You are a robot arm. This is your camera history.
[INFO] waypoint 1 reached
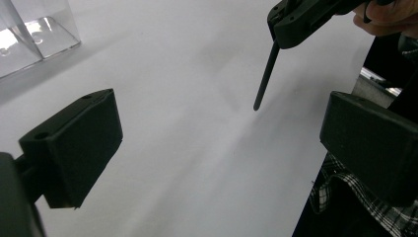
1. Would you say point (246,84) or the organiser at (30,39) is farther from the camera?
Point (246,84).
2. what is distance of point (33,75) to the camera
20.4 cm.
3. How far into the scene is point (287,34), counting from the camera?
14.5 cm.
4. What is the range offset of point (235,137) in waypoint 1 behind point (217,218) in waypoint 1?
4.3 cm.
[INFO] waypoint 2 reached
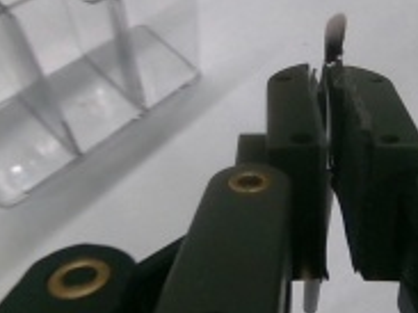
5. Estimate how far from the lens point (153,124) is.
28.0 cm.
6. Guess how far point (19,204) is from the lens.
25.7 cm.
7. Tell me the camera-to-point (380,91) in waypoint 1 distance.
135.2 cm.
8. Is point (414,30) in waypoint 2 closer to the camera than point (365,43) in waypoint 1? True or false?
True.
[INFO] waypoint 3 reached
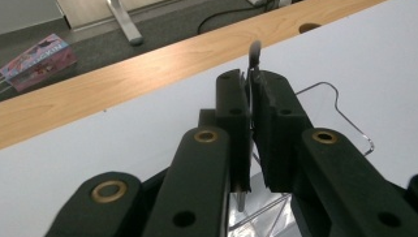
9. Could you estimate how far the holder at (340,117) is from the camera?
21.0 cm.
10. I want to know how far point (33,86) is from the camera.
131.4 cm.
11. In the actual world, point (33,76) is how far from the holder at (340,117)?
138.3 cm.
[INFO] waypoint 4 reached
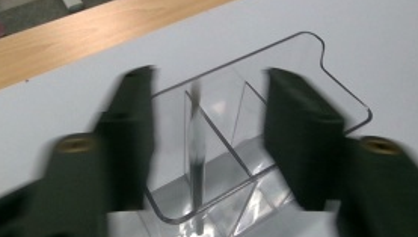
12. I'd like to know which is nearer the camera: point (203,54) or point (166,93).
Point (166,93).
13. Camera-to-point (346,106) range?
18.8 cm.
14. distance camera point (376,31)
36.6 cm.
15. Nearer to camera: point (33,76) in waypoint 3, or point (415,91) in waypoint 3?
Point (415,91) in waypoint 3.
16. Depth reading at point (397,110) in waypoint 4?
29.9 cm.
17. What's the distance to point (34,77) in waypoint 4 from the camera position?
29.4 cm.
